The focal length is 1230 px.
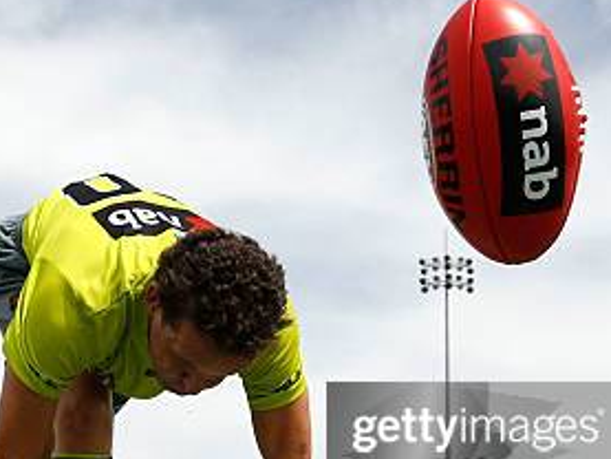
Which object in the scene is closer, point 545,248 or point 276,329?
point 276,329

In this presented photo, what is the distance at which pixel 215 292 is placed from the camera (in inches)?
123

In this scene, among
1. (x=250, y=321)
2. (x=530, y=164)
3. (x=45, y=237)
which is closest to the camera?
(x=250, y=321)

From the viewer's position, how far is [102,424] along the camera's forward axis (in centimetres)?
402

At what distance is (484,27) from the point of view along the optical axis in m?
6.09

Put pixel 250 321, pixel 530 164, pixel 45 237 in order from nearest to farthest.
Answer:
pixel 250 321
pixel 45 237
pixel 530 164

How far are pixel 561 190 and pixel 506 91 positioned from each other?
53 centimetres

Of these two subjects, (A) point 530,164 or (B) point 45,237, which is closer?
(B) point 45,237

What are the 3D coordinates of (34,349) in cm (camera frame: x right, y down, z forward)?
(-75, 33, 337)

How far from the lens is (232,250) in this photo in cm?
323

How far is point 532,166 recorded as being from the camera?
18.9 feet

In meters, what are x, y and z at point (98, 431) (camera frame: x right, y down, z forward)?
(-0.69, 0.67, 4.01)

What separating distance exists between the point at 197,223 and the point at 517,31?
268 cm

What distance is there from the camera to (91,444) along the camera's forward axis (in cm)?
401

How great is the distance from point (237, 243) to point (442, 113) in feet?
9.42

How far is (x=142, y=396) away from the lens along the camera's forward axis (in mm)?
4005

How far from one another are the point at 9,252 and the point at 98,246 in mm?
1045

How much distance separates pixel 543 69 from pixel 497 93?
0.31 metres

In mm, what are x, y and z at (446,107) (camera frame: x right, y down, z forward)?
(665, -578, 5971)

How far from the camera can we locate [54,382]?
3.48m

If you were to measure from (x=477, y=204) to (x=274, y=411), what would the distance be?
2.10m

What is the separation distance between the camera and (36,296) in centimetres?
337
